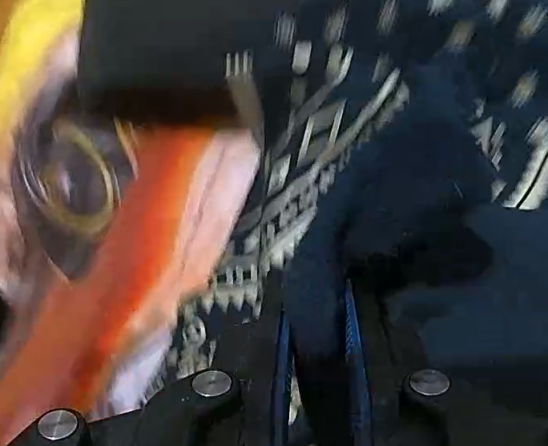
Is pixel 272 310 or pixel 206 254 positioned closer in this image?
pixel 272 310

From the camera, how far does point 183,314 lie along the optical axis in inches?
9.64

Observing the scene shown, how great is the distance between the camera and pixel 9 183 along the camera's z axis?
1.126 ft

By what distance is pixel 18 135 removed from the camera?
34.6cm

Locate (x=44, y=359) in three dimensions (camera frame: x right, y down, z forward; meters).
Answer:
(-0.168, 0.103, 0.327)

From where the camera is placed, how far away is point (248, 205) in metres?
0.236

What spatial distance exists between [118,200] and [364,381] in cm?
29.3

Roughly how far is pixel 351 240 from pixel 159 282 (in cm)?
21.0

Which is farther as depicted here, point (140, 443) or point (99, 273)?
point (99, 273)

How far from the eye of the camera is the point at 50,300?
1.137ft

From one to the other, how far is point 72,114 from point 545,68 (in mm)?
318

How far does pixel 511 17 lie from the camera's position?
174 mm

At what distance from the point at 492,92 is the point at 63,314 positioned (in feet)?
1.026

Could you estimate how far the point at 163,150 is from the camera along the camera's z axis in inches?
12.97

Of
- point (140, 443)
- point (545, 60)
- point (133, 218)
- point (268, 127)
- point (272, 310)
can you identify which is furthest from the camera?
point (133, 218)

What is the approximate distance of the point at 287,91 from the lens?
222 millimetres

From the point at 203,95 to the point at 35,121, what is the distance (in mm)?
158

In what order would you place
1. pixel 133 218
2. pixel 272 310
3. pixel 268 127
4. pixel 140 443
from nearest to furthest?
1. pixel 140 443
2. pixel 272 310
3. pixel 268 127
4. pixel 133 218

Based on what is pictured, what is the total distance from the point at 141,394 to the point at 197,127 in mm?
171

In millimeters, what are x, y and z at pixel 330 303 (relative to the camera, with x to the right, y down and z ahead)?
(12, 17, 104)

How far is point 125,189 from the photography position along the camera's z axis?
34.3cm

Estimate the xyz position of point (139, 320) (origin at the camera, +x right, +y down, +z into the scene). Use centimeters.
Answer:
(-8.3, 6.1, 29.5)

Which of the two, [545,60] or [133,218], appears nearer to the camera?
[545,60]
